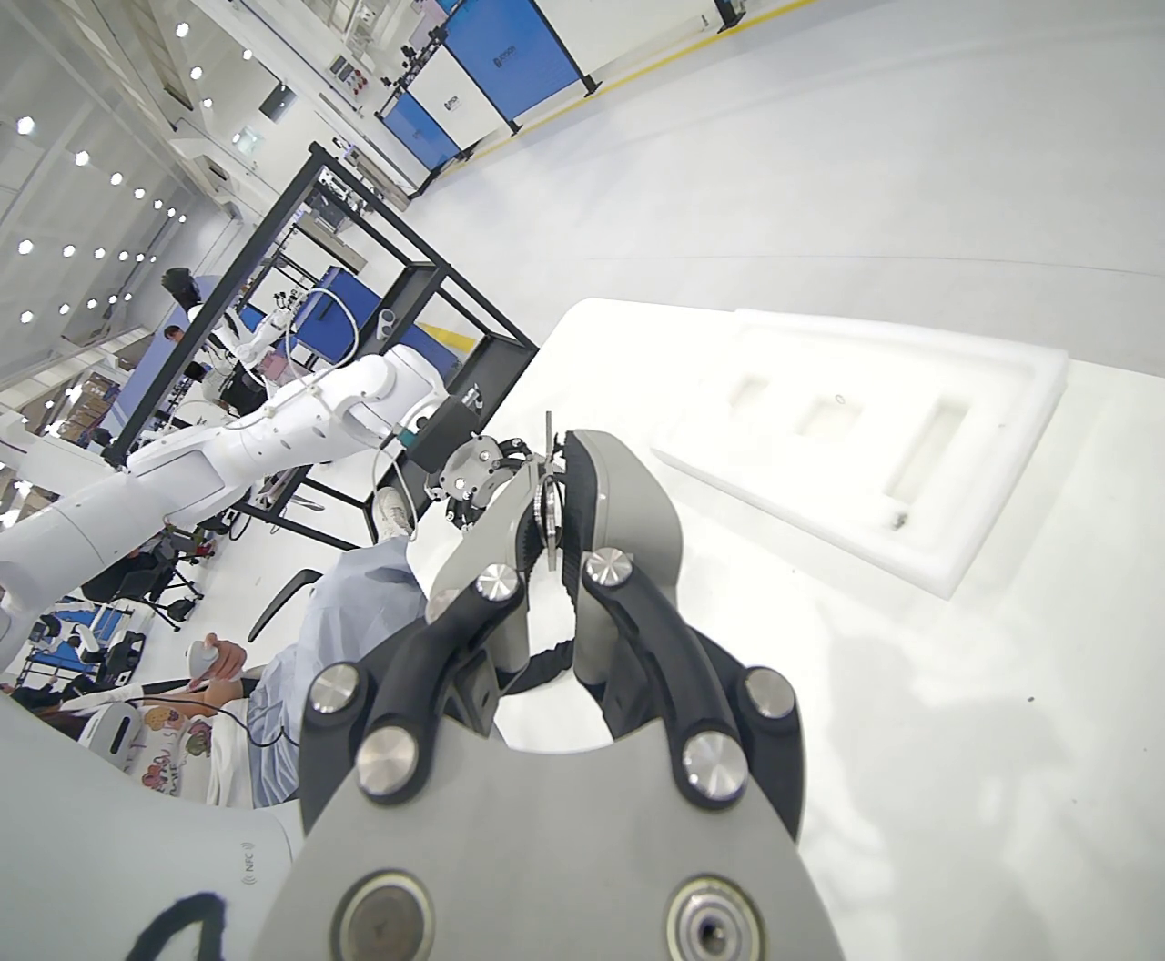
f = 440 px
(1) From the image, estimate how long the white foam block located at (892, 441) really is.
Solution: Approximately 306 mm.
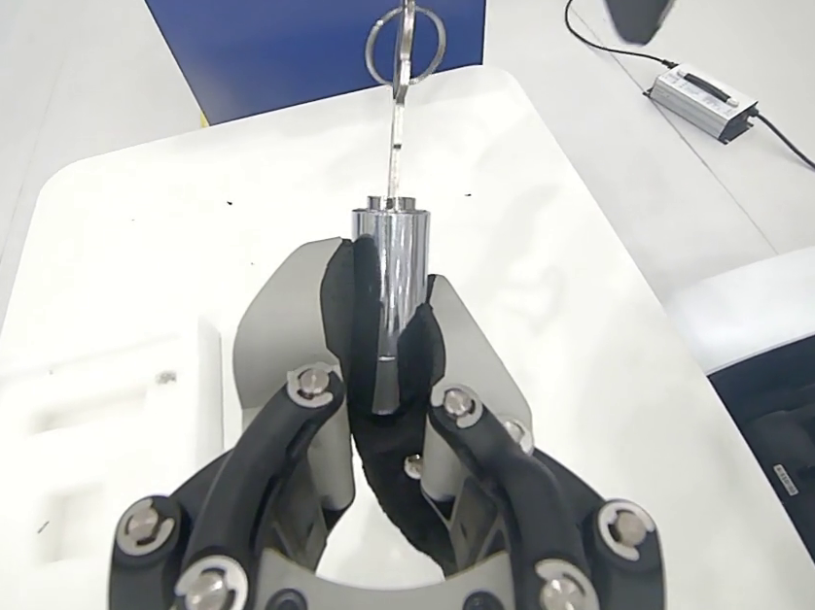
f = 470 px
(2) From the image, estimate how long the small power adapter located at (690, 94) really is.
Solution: Approximately 282 mm.
